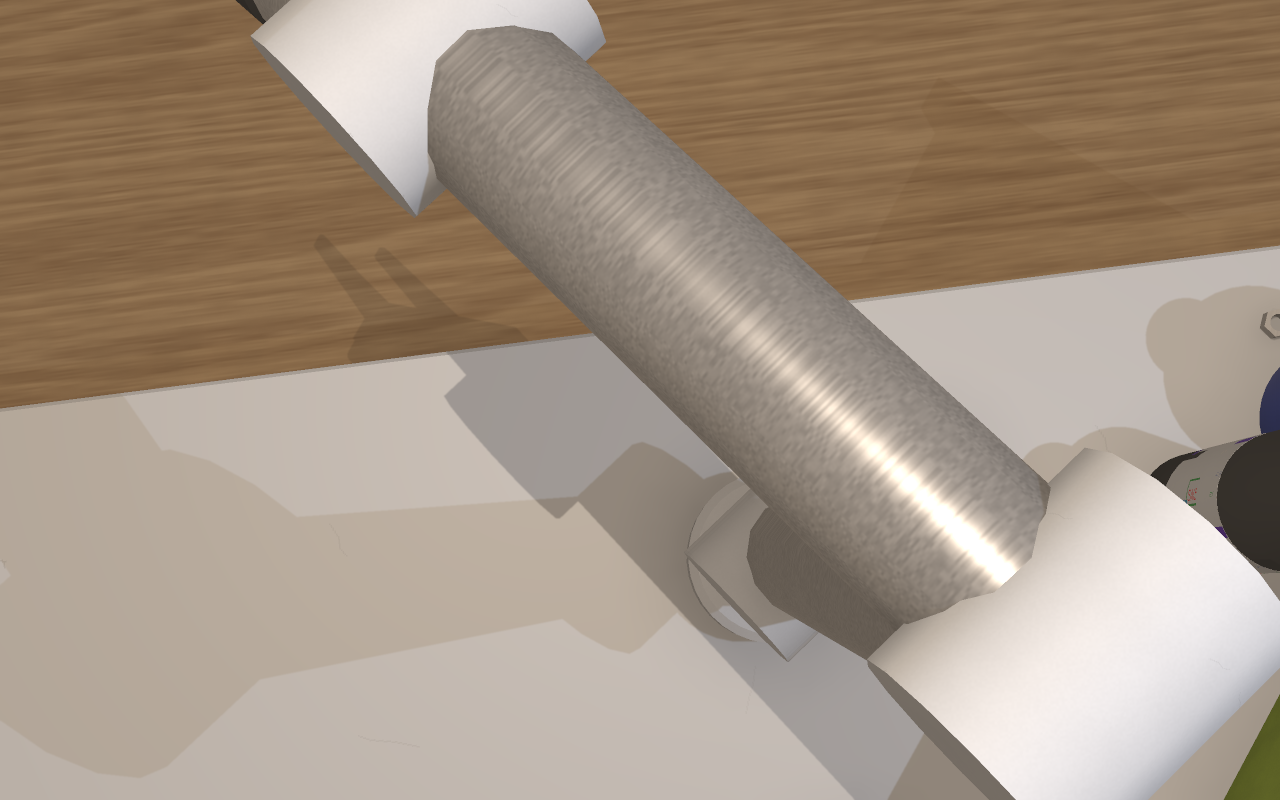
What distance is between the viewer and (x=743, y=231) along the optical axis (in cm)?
39.1

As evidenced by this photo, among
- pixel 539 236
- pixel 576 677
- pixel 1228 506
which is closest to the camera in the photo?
pixel 539 236

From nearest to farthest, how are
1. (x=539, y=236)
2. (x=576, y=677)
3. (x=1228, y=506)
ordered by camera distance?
1. (x=539, y=236)
2. (x=1228, y=506)
3. (x=576, y=677)

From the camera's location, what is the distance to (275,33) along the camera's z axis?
41.7 cm

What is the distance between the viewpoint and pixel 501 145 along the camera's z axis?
1.326 feet

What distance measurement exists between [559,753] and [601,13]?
98.6cm

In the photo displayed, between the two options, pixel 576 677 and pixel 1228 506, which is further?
pixel 576 677

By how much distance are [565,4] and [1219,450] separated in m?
0.45

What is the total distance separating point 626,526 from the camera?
0.83m

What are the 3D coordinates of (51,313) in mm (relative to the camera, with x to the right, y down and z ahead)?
(-556, -82, 1610)

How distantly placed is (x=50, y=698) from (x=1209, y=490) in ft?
1.80

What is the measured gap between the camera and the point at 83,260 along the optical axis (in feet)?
5.30

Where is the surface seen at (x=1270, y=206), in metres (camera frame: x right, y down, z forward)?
(0.601, -0.184, 1.626)

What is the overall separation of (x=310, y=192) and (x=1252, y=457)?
110.7cm

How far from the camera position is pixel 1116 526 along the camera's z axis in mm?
347

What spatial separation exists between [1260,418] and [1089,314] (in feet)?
0.32

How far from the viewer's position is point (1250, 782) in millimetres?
802

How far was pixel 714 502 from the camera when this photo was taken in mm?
803

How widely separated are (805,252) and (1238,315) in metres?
0.79

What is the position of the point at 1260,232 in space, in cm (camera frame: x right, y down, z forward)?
(59.1, -15.9, 162.3)

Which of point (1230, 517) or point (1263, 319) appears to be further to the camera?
point (1263, 319)

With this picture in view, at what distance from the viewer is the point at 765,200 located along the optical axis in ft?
5.33

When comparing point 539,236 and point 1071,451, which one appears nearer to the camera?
point 539,236
